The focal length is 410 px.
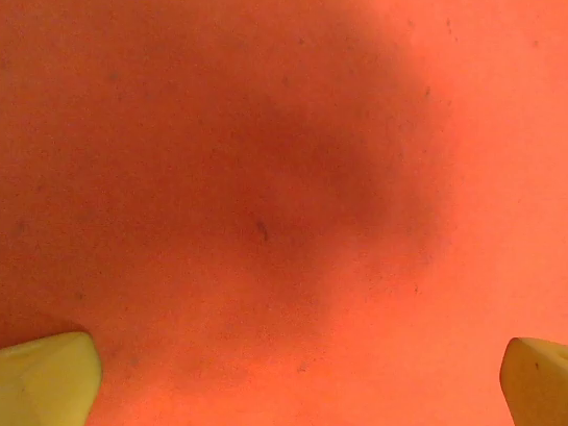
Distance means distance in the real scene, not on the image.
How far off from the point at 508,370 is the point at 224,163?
8.1cm

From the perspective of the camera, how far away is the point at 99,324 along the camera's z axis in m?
0.09

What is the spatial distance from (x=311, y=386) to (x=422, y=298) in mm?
44

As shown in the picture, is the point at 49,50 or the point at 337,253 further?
the point at 337,253

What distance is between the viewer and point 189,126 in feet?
0.30

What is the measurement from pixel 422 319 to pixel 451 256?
0.02 metres

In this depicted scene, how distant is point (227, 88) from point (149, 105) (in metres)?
0.02

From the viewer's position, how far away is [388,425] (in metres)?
0.13

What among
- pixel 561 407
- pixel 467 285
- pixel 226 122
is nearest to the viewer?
pixel 561 407

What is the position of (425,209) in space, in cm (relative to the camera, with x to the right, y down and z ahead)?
(4.4, -0.1, 12.5)

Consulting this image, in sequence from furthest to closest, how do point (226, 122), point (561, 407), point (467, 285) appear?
point (467, 285) > point (226, 122) > point (561, 407)

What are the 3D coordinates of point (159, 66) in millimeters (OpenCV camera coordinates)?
(-27, -32, 88)

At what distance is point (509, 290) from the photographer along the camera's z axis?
14.8cm

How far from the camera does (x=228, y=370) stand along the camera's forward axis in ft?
0.35

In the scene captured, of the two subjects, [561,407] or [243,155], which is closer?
[561,407]

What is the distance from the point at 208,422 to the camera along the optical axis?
10.6 cm

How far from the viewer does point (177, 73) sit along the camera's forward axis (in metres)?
0.09

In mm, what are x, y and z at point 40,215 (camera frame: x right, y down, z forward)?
(-50, 0, 84)

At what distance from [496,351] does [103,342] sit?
0.13 metres

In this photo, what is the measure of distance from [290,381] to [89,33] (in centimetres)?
9.8

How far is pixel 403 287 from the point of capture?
125 millimetres

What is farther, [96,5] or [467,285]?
[467,285]

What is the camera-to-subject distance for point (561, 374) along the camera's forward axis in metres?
0.07
